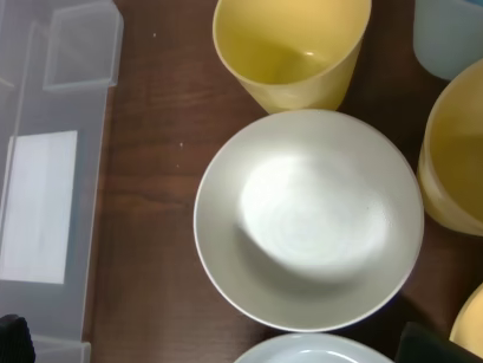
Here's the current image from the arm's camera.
To bring the white label to the white bowl at (308, 207), is the motion to the right or to the left in the image?
Right.

Express, in the camera's frame, the shift needed to bring the white bowl at (308, 207) to the location of the yellow cup at (287, 40): left/right, up/down, forward/back.
1.3cm left, 10.9cm up, 0.4cm forward.

As seen in the frame, should the white label be carried up or down to reach the yellow cup?
Up.

In terms of width, is the white bowl at (308, 207) larger than 7.3cm? True or false?
True.

